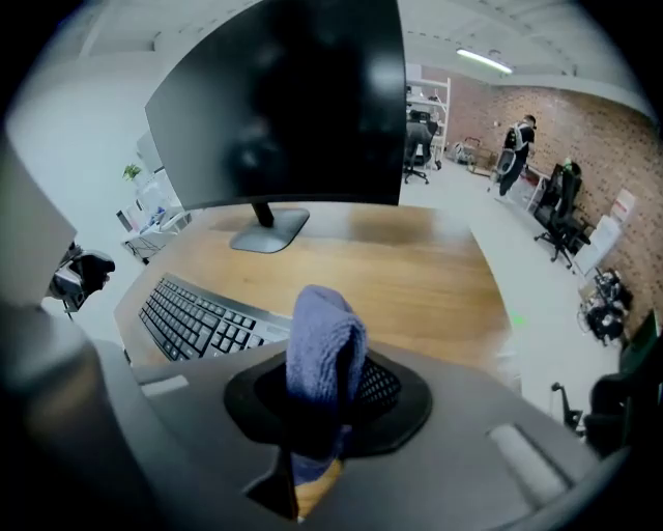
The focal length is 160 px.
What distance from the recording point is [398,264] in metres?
0.256

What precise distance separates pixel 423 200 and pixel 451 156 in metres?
2.947

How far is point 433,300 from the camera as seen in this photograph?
0.201 metres

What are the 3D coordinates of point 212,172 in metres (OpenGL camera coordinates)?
(-0.262, 0.189, -0.263)

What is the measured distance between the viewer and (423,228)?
1.045 ft

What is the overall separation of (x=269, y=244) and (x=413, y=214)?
1.170 ft

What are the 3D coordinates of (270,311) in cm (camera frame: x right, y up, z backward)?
(-9.4, -7.9, -22.0)

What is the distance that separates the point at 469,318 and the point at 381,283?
14.0cm

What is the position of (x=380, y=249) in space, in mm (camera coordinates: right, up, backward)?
(89, 19, -287)

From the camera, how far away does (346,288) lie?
235mm

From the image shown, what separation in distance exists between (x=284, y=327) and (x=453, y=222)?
16.72 inches

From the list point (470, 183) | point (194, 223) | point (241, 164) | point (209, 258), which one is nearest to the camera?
point (241, 164)

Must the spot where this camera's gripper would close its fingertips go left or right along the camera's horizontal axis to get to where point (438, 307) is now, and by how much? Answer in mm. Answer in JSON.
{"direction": "right", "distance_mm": 156}

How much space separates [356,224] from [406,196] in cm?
210.0

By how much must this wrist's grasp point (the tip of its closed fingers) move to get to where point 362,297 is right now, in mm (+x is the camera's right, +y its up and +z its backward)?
(49, -2, -116)

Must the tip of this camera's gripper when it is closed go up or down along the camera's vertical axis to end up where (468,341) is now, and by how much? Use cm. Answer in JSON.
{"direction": "down", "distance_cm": 5.3}

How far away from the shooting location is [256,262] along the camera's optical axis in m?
0.301

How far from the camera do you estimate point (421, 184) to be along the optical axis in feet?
7.481

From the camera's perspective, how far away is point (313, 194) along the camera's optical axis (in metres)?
0.250

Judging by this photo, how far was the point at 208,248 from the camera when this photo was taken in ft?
1.219

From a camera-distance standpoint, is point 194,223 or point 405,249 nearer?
point 405,249

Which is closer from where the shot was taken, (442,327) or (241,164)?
(442,327)

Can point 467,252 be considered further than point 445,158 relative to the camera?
No

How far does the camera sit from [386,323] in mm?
189

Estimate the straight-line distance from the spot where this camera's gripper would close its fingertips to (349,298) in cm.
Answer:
12.1

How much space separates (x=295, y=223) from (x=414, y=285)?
298mm

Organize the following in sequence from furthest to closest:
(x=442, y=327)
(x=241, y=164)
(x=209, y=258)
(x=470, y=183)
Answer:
(x=470, y=183) > (x=209, y=258) > (x=241, y=164) > (x=442, y=327)
